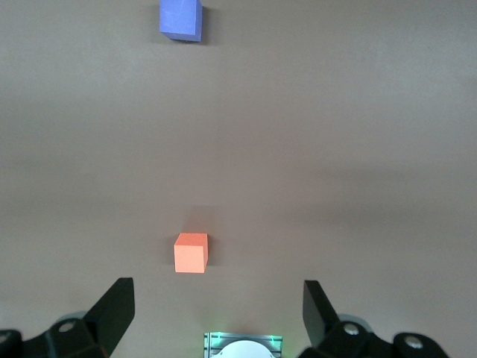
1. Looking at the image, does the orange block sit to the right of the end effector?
no
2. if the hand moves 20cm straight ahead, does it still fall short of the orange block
yes
